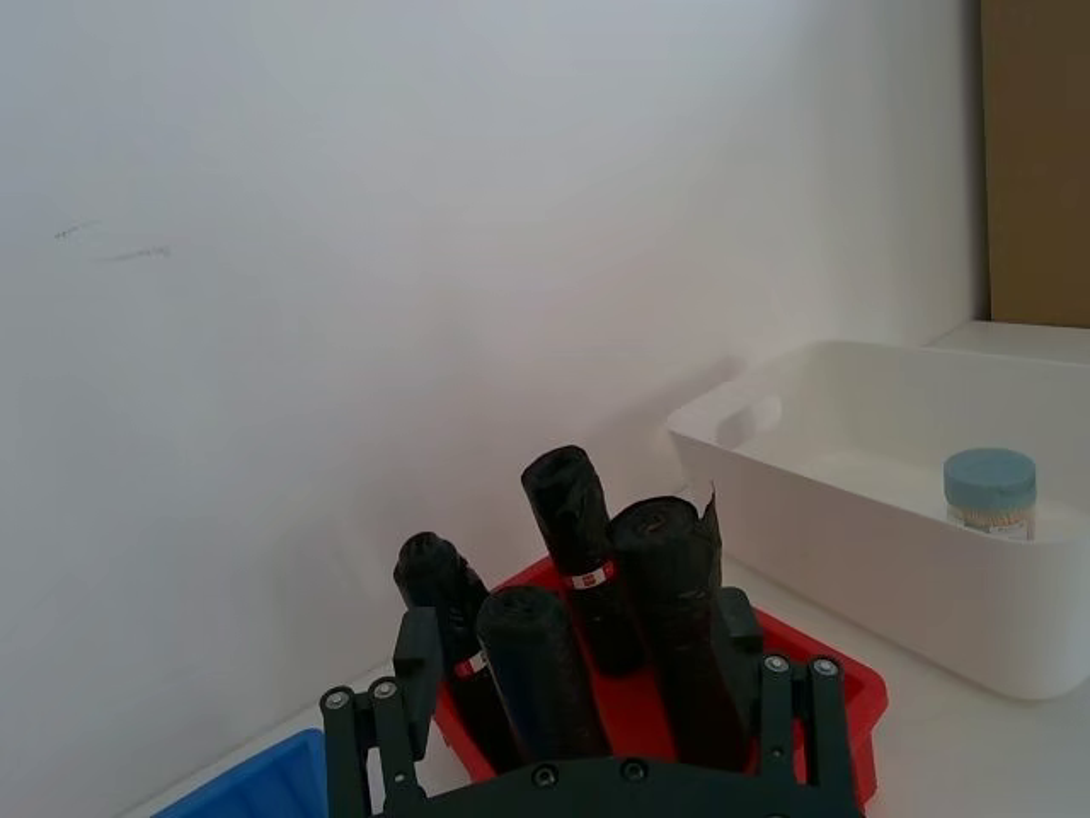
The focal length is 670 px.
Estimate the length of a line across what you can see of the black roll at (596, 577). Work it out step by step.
Actual span ≈ 15.8 cm
Endpoints: (549, 451), (631, 670)
Span in pixels = sqrt((631 - 549)^2 + (670 - 451)^2) = 234 px
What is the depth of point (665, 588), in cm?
31.2
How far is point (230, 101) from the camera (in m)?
0.426
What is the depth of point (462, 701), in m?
0.384
